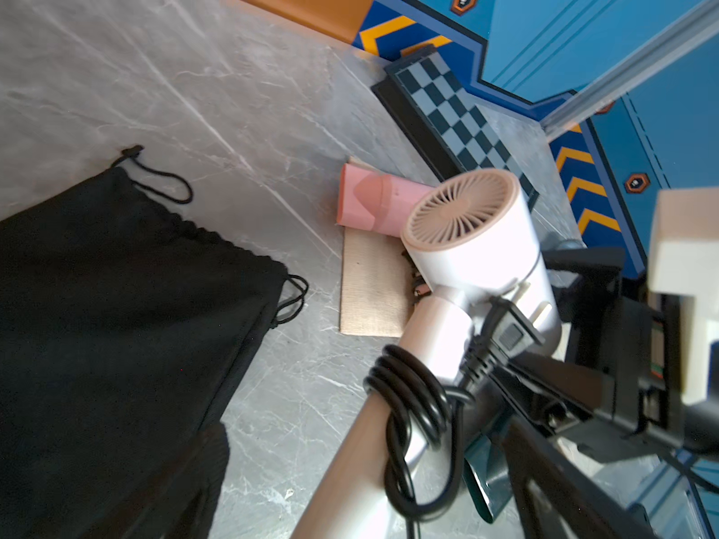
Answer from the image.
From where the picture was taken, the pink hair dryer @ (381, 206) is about 33.0 cm away.
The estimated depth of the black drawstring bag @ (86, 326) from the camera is 20.1 cm.
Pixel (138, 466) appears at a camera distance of 19.6 cm.
